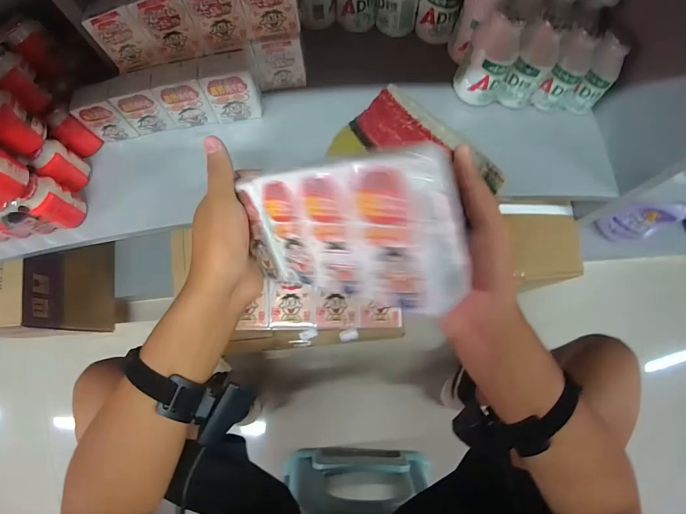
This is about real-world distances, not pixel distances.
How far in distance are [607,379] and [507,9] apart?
1.205 feet

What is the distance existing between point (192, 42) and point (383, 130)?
0.215 m

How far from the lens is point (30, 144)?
30.1cm

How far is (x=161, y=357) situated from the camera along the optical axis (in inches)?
10.81

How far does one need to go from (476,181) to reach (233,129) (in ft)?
0.941

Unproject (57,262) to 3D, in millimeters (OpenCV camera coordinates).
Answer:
(-518, -4, 596)

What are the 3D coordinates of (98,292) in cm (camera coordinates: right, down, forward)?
(-51.2, 6.5, 72.6)

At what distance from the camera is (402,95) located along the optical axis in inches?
11.17

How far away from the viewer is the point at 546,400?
266 mm

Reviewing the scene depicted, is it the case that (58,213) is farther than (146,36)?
Yes

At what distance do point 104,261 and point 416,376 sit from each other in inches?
29.55

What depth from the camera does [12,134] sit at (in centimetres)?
27.9

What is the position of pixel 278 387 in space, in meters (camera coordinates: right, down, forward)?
(-0.146, 0.302, 0.878)

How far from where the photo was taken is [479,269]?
261 millimetres

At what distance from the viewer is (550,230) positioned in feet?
1.783

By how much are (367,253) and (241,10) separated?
259 mm

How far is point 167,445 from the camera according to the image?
10.97 inches

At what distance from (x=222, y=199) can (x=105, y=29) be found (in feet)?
0.707

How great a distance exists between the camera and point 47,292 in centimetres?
54.7
